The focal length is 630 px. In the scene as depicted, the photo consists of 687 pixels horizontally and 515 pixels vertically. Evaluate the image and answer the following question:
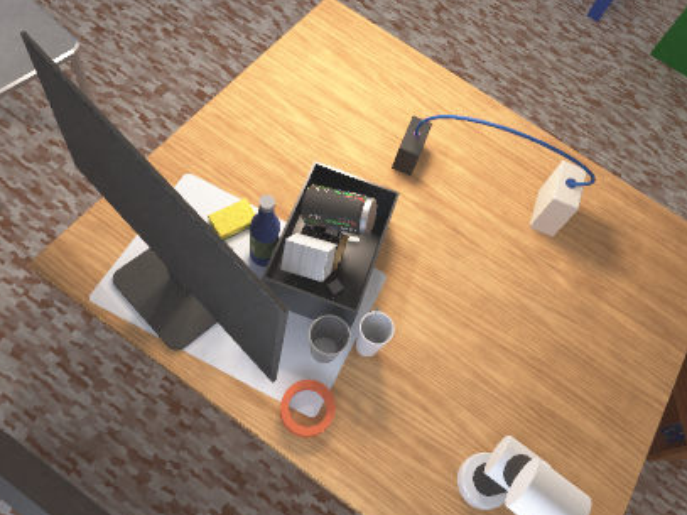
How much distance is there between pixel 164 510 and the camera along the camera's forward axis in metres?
1.74

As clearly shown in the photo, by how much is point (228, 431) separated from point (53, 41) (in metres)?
1.19

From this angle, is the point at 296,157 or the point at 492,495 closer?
the point at 492,495

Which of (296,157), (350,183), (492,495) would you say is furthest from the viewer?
(296,157)

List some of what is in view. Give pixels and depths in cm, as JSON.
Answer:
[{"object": "box", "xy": [308, 257], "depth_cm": 127.6}, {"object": "sponge", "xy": [232, 218], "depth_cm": 140.3}, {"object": "cup", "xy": [373, 331], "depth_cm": 133.4}, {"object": "monitor", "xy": [164, 235], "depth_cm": 108.6}]

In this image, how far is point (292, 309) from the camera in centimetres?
134.5

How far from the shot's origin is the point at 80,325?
1920 mm

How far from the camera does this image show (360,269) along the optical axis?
4.654 ft

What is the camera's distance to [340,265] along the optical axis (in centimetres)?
141.5

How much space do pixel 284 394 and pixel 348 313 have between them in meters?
0.20

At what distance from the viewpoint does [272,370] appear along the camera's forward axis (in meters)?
1.11

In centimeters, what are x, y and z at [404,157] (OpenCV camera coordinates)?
(14.5, -23.7, 149.4)

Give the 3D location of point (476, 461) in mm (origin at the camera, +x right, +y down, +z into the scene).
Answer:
(261, 397, 1243)

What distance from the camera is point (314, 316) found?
1337 mm

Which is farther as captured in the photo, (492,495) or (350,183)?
(350,183)

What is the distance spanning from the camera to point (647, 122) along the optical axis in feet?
8.52

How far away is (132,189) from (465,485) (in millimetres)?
812

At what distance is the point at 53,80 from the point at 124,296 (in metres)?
0.48
